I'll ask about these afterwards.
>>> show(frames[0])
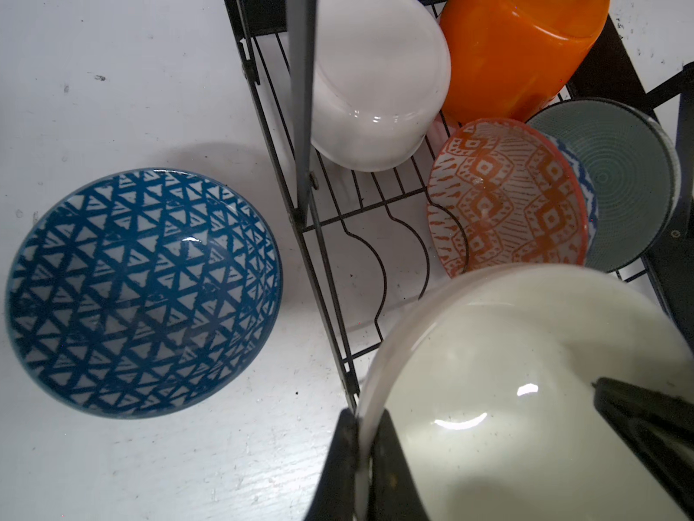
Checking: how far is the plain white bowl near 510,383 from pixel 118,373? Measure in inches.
~7.6in.

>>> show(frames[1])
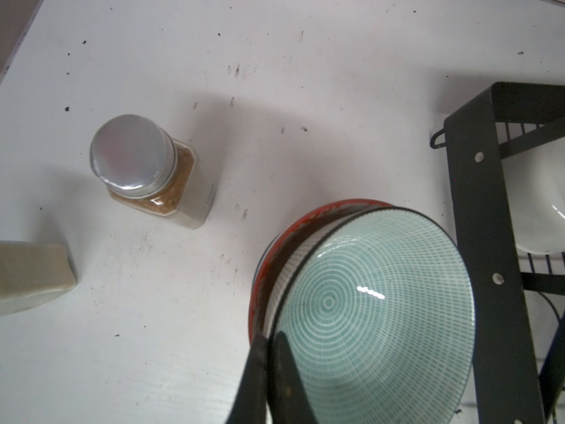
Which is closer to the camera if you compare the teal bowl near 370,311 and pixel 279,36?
The teal bowl near 370,311.

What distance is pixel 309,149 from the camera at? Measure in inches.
~10.2in.

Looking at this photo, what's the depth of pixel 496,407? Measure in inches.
~7.9in.

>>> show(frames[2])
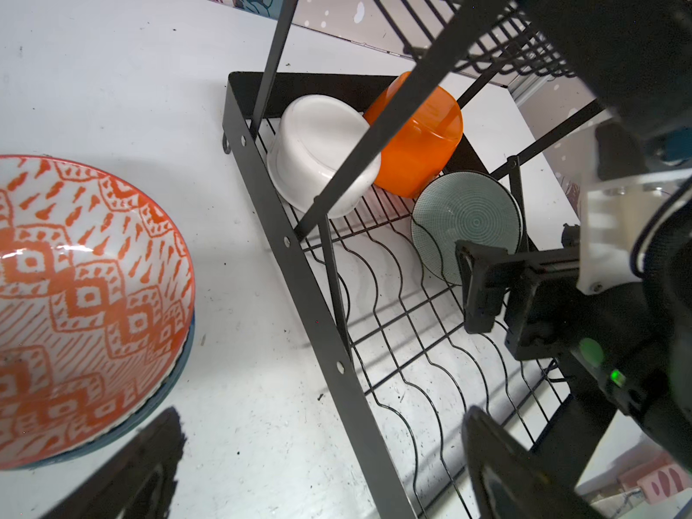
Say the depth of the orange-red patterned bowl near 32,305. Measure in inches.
~5.3in.

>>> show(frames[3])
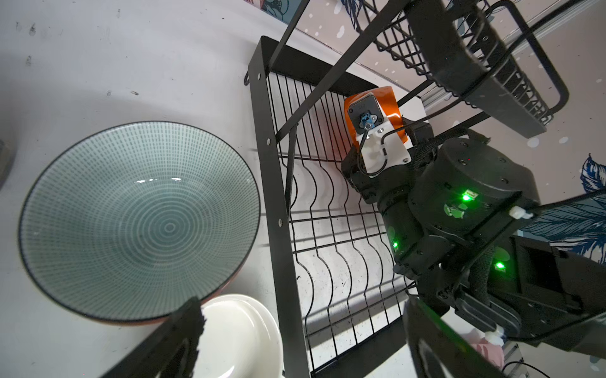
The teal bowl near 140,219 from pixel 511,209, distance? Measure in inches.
~10.4in.

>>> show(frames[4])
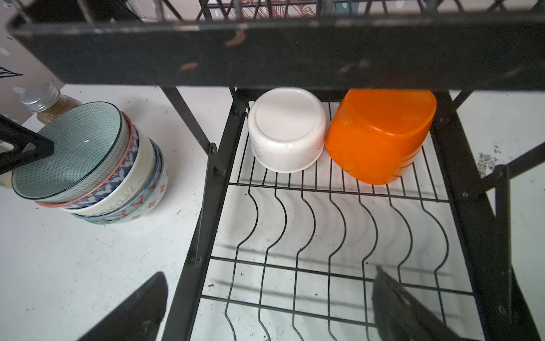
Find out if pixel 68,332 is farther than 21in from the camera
Nope.

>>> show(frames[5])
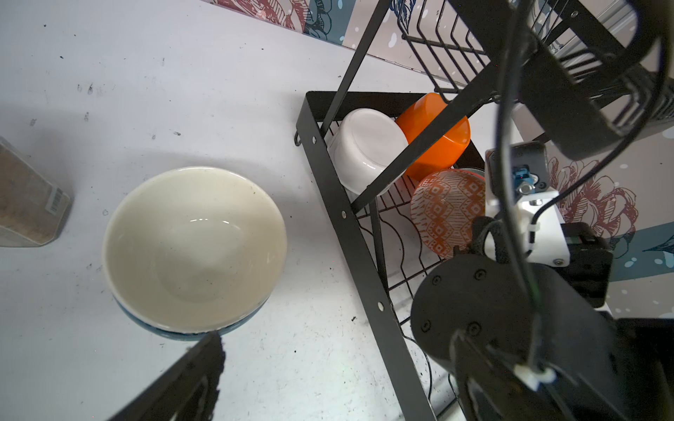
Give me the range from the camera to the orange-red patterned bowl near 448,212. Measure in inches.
~12.4in.

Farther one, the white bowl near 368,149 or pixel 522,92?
The white bowl near 368,149.

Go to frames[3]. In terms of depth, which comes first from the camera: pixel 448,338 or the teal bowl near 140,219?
Pixel 448,338.

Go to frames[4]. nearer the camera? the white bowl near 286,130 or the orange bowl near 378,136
The orange bowl.

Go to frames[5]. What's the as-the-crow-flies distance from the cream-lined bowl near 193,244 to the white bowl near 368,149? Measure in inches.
~8.2in.

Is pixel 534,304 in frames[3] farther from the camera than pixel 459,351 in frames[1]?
Yep.

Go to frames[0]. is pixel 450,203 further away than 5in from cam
Yep.

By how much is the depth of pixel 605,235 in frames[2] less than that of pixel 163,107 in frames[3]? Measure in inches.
3.5in.

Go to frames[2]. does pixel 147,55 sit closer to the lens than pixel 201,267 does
Nope.

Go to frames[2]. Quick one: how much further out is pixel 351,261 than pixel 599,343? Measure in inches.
~5.4in.

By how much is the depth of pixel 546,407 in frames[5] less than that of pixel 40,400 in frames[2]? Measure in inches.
2.5in.

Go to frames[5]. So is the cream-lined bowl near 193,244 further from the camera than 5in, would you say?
Yep.

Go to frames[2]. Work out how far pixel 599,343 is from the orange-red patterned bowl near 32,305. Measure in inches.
~11.9in.

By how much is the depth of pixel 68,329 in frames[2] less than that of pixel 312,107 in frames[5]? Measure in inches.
6.8in.

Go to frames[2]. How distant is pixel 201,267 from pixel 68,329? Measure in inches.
~4.2in.

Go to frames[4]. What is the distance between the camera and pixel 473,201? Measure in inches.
~8.4in.

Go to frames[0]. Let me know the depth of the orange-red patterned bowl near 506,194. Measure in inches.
~7.5in.

